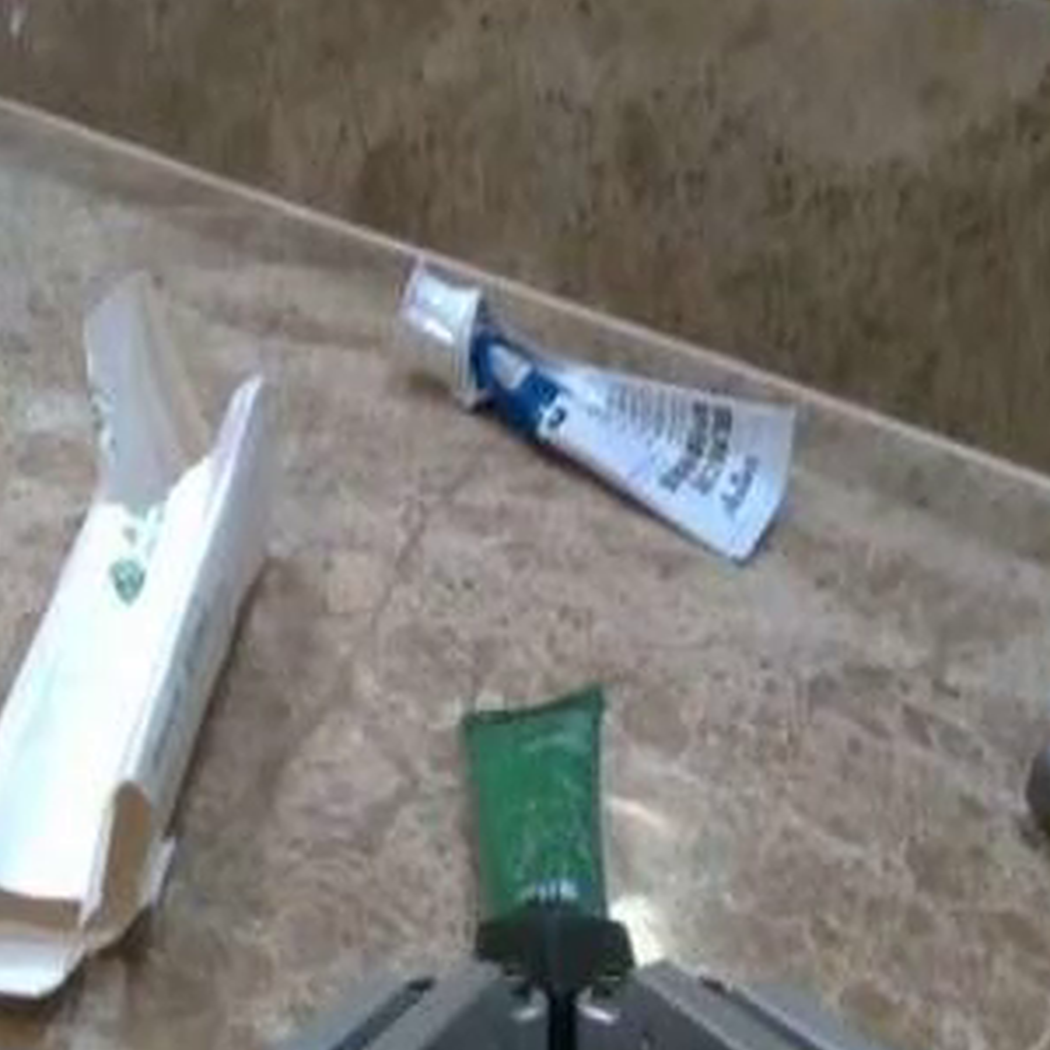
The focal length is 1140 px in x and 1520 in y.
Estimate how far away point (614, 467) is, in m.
0.382
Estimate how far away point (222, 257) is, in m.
0.505
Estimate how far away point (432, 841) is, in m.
0.272
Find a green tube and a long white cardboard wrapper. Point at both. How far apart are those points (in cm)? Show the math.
Green tube: pixel (530, 757), depth: about 28.8 cm
Long white cardboard wrapper: pixel (54, 852), depth: about 24.2 cm
Gap in the image plane: about 10.4 cm
Depth gap = 28.8 - 24.2 = 4.6 cm
Straight-line distance = sqrt(gap in the image plane^2 + depth gap^2) = sqrt(10.4^2 + 4.6^2) = 11.4 cm
